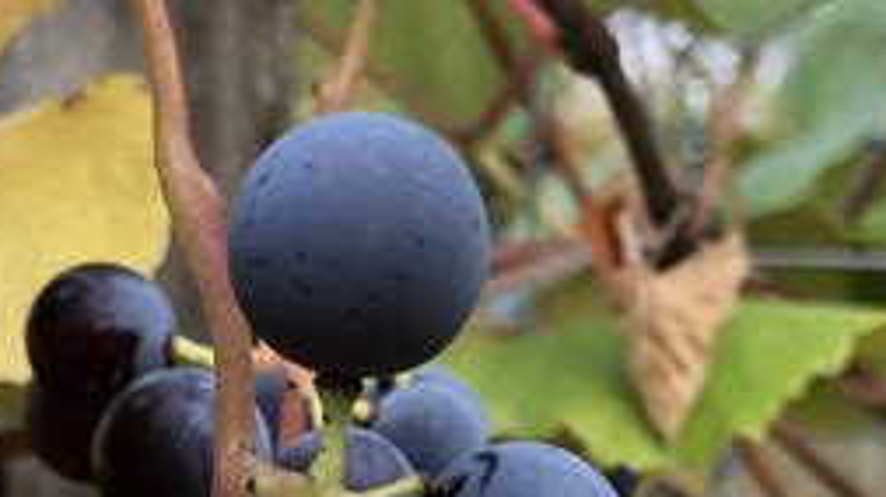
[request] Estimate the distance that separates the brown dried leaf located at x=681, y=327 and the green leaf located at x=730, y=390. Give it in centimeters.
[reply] Approximately 0.8 cm.
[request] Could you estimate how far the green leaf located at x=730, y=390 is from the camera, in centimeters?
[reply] Approximately 29.9 cm.
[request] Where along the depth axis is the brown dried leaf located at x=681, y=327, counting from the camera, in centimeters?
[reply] Approximately 29.8 cm.
